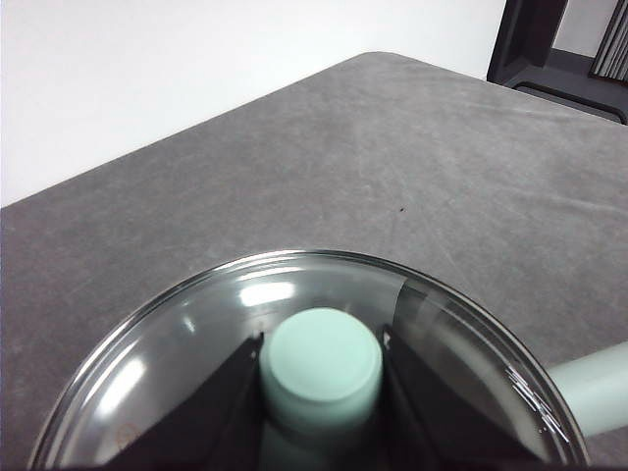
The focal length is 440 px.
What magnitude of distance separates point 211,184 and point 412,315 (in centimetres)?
34.5

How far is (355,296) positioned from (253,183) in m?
0.320

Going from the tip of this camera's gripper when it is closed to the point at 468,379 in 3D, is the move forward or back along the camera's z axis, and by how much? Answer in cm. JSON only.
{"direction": "forward", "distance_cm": 3.6}

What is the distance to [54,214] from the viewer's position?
427 mm

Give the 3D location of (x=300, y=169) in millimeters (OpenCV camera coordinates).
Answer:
(-24, -75, 502)

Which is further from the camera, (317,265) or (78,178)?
(78,178)

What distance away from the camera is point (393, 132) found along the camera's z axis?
0.575 m

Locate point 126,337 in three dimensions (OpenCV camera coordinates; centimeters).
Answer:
(-6.9, 3.6, 15.7)

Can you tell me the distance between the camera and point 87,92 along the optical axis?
17.68 inches

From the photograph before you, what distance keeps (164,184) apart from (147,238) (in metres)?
0.086

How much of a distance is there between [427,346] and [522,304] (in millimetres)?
233

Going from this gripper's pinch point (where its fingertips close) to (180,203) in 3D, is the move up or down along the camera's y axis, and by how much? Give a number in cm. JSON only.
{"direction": "up", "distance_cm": 6.2}

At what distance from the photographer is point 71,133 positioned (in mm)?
454

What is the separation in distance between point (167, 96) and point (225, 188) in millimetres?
148

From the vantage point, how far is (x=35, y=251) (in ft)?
1.272

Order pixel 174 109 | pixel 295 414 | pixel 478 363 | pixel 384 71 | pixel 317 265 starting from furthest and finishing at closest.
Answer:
pixel 384 71 → pixel 174 109 → pixel 317 265 → pixel 478 363 → pixel 295 414

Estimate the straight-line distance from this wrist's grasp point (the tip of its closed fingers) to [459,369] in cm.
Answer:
6.5

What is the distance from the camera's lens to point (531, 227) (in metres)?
0.440

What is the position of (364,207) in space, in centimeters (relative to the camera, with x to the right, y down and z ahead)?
(4.4, -2.9, 45.3)

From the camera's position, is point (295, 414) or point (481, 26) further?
point (481, 26)

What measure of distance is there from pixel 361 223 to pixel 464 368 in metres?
0.281

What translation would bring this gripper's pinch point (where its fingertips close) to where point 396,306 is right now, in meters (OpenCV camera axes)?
(0.029, -0.001, 0.054)

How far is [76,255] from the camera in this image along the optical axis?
385 millimetres

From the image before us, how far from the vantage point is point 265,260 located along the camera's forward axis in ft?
0.610

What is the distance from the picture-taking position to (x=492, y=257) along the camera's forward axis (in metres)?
0.405

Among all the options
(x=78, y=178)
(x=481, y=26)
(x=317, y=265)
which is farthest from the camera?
(x=481, y=26)

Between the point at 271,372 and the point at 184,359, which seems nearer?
the point at 271,372
